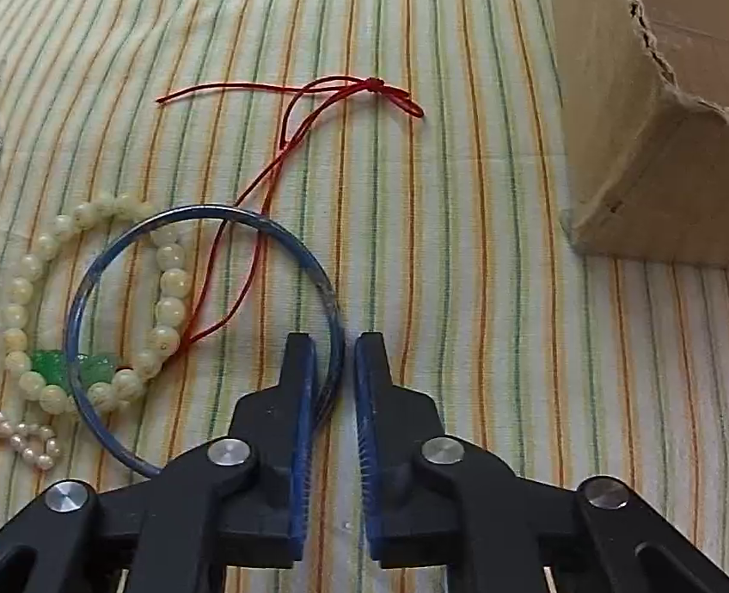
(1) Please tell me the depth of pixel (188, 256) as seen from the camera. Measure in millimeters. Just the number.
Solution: 132
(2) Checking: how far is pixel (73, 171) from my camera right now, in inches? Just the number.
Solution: 5.5
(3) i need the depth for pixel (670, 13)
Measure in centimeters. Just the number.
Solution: 14.7
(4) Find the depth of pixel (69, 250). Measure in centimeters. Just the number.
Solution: 13.3
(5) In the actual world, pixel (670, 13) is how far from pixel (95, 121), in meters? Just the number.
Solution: 0.202
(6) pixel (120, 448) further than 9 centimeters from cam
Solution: Yes
